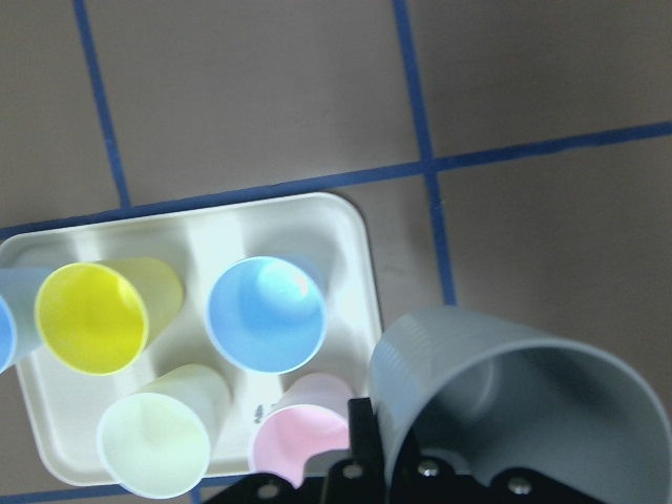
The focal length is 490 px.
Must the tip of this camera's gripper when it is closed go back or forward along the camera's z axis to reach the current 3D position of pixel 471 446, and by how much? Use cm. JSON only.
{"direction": "forward", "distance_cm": 4.1}

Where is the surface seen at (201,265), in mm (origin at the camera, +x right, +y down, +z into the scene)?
(-109, 9, 383)

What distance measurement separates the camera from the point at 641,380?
0.476 feet

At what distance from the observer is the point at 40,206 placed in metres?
0.393

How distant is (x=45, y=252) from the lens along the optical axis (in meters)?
0.393

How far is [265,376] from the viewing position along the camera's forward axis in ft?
1.278

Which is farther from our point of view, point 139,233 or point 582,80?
point 139,233

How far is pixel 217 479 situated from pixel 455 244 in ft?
0.906

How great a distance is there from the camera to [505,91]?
0.351m

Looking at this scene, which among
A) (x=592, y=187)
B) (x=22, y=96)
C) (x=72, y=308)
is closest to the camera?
(x=72, y=308)

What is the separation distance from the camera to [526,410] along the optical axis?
18.8 centimetres

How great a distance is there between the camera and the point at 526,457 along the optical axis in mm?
177

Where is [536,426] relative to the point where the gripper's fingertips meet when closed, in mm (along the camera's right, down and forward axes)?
(61, 7, 20)

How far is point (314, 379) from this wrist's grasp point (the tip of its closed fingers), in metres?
0.218

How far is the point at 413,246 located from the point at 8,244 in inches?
12.76

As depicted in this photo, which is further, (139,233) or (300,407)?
(139,233)

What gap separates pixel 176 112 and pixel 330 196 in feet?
0.441

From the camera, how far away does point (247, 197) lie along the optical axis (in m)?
0.377

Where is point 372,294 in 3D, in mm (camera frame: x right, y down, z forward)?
(26, 31, 375)

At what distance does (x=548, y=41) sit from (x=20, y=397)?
50.9cm

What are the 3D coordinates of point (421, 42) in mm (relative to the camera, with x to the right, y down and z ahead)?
(59, -152, 351)

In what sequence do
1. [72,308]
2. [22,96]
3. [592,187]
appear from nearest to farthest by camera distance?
[72,308], [592,187], [22,96]

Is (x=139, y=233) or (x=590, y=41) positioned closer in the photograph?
(x=590, y=41)

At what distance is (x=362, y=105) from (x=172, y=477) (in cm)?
29.4

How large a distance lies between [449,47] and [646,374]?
288mm

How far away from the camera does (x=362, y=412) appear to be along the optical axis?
14.7 cm

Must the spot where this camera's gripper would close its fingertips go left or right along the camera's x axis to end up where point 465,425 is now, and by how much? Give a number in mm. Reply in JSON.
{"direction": "right", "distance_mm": 42}
